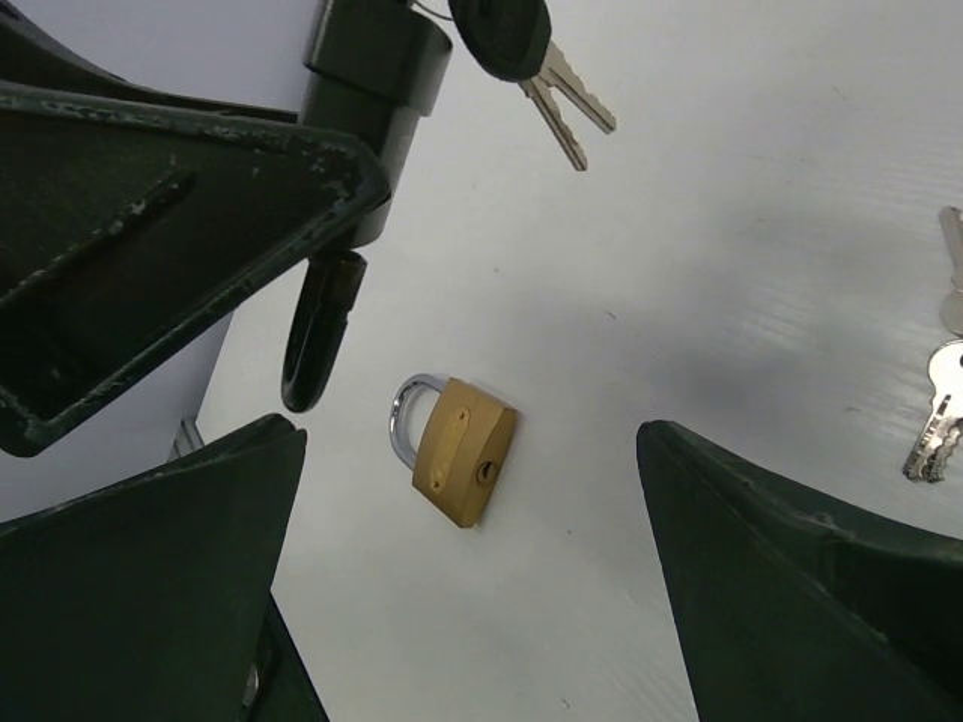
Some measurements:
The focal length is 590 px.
Which way, left or right, would the key at (x=927, y=459) travel in the picture if someone kicked it straight at the brass padlock at (x=456, y=465)? Format: JSON
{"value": "left"}
Along the camera's left-right direction, which way would the key at (x=927, y=459) have to move to get closer to the brass padlock at (x=456, y=465): right or left? Format: JSON
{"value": "left"}
